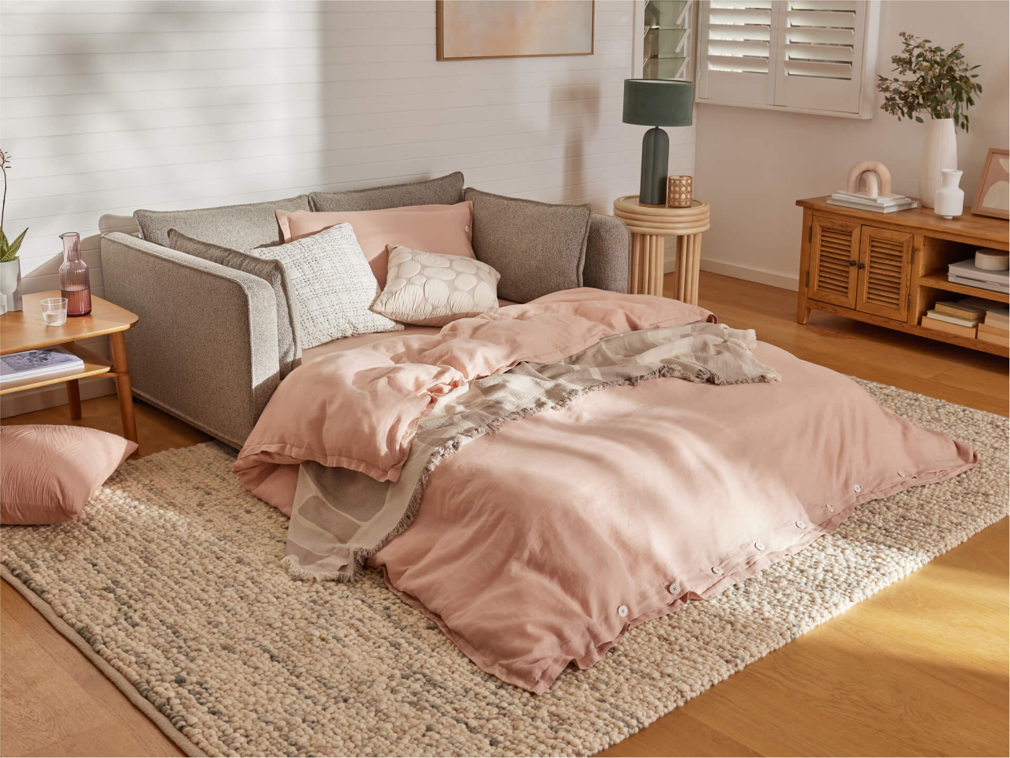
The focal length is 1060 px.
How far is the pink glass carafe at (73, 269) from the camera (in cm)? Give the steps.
Opposite edges: (69, 232), (77, 316)
Actual span ≈ 27.2 cm
Span in pixels = √((77 - 69)² + (316 - 232)²) = 84 px
Depth = focal length × actual span / span in pixels = 1060 × 27.2 / 84 = 343.2 cm
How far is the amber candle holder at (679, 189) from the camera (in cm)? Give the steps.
Opposite edges: (679, 175), (679, 207)
Actual span ≈ 14.6 cm
Span in pixels = 207 - 175 = 32 px
Depth = focal length × actual span / span in pixels = 1060 × 14.6 / 32 = 483.6 cm
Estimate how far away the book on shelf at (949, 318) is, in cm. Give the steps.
Opposite edges: (926, 312), (976, 325)
Actual span ≈ 21.7 cm
Span in pixels = √((976 - 926)² + (325 - 312)²) = 52 px
Depth = focal length × actual span / span in pixels = 1060 × 21.7 / 52 = 442.3 cm
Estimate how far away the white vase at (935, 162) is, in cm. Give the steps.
Opposite edges: (942, 118), (933, 207)
Actual span ≈ 39.1 cm
Span in pixels = √((942 - 933)² + (207 - 118)²) = 89 px
Depth = focal length × actual span / span in pixels = 1060 × 39.1 / 89 = 465.7 cm
